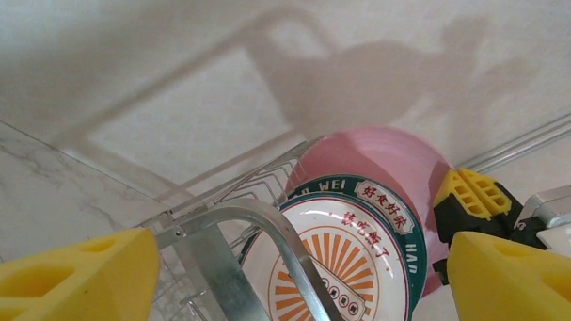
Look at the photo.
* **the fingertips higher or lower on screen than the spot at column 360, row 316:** higher
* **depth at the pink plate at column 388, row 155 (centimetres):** 40.0
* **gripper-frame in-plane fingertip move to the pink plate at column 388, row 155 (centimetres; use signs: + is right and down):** (9.0, 14.4)
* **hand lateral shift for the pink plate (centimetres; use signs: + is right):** 9.0
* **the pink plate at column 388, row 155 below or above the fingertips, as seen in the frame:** above
